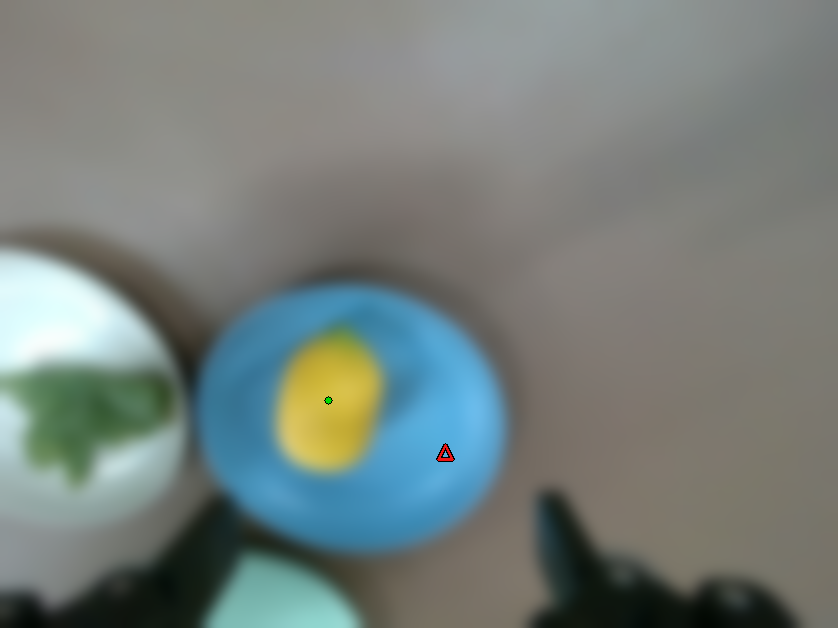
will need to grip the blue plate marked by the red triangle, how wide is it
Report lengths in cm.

20.5

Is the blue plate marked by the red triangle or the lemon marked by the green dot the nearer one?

lemon

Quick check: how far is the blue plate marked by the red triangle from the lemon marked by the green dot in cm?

11.1

